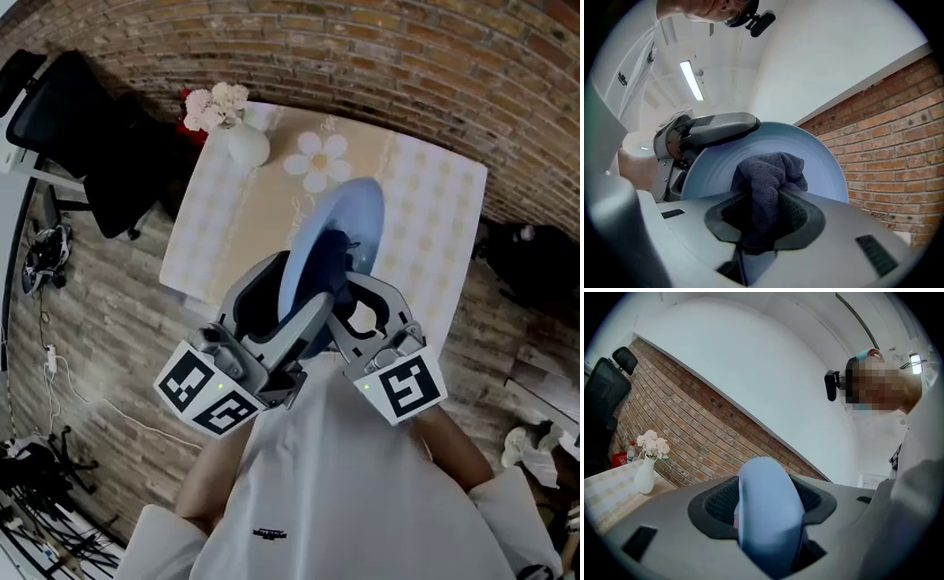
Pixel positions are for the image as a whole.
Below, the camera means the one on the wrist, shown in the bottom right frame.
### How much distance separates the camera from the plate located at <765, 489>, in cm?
8.6 cm.

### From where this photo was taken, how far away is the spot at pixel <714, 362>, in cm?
48.7 cm.

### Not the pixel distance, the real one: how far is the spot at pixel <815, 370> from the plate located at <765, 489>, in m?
1.475 m.

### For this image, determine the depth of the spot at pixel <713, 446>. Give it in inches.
24.3 in.

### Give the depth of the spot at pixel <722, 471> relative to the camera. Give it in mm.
632 mm.

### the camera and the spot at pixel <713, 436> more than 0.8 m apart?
No.

